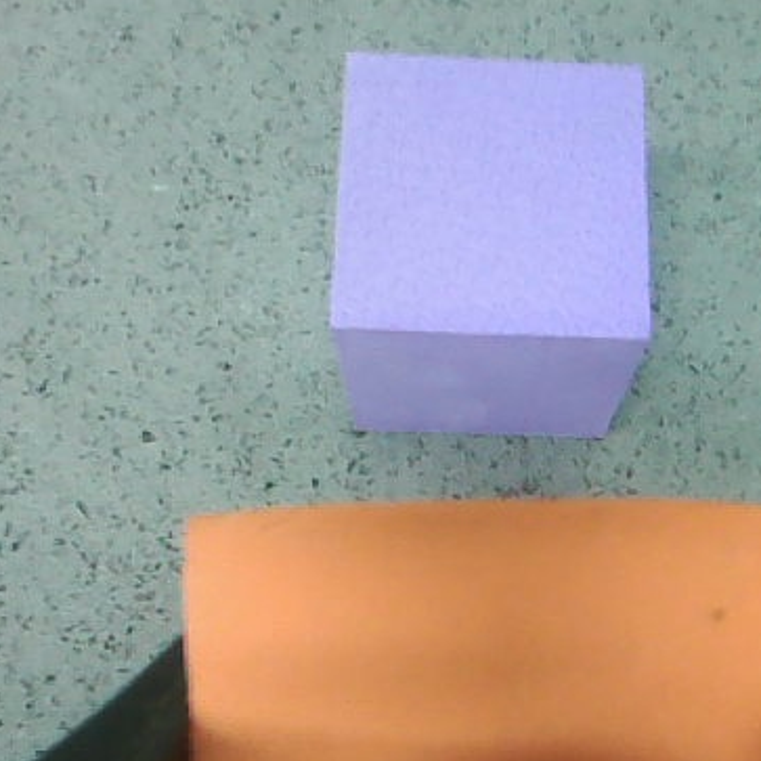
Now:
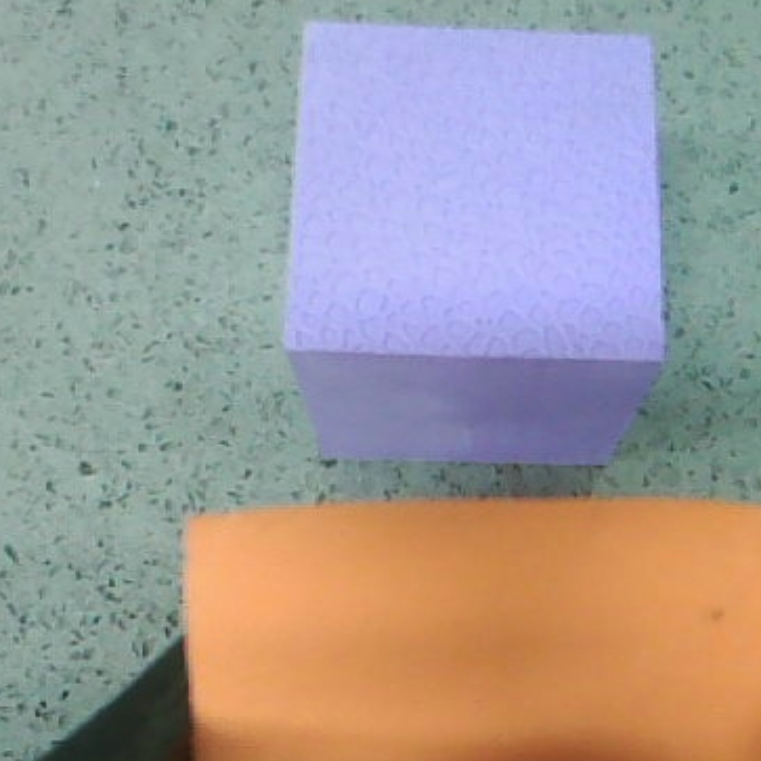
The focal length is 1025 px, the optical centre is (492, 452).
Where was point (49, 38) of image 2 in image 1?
[112, 61]
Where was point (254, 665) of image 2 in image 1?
moved
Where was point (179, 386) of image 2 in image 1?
[228, 366]
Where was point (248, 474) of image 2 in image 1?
[288, 443]
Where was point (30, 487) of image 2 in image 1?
[98, 452]
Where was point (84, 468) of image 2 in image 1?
[146, 436]
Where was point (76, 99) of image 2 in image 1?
[137, 114]
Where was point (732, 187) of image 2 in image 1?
[716, 196]
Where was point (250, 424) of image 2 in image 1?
[290, 399]
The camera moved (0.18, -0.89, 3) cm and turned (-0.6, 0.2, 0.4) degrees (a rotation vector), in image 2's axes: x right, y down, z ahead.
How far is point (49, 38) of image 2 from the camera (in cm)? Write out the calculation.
Match in image 1: (112, 61)
Lens distortion: small
Corrected for the turn = (112, 61) rotated by (0.6, -0.2, -0.4) degrees = (104, 51)
Disparity in x = 104 − 49 = 55 px
Pixels from centre = 104 − 492 = -388 px
Depth = (focal length × move right − pixels from centre × move ahead) ÷ disparity = (1025 × 0.18 − (-388) × 3) ÷ 55 = (184.5 − (-1164)) ÷ 55 = 1348.5 ÷ 55 = 24.5 cm
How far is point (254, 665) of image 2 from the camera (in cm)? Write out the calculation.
Match in image 1: it moved, so can't triangulate
Depth ≈ 9.5 cm
